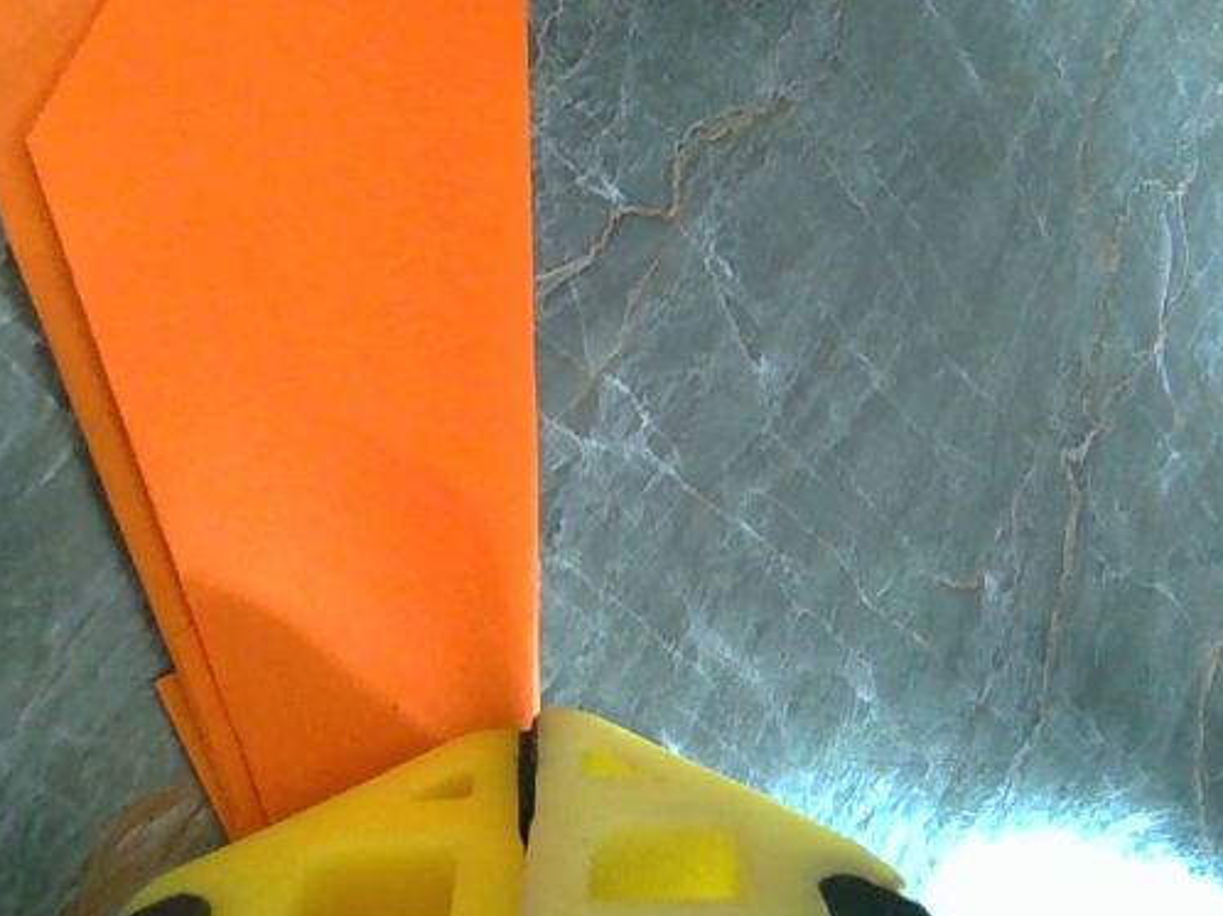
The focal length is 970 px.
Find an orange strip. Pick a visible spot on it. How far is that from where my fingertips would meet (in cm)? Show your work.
Where the fingertips would meet: pixel (543, 772), depth ≈ 9.4 cm
Orange strip: pixel (278, 141), depth ≈ 8.3 cm
Forward = object depth - fingertip depth = 8.3 - 9.4 = -1.1 cm
Right of the fingertips ≈ -2.3 cm
Down from the fingertips ≈ -5.8 cm
Distance = sqrt(forward^2 + right^2 + down^2) = sqrt((-1.1)^2 + (-2.3)^2 + (-5.8)^2) = 6.3 cm
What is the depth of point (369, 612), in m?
0.086
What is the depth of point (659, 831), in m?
0.071
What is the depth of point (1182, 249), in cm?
21.0
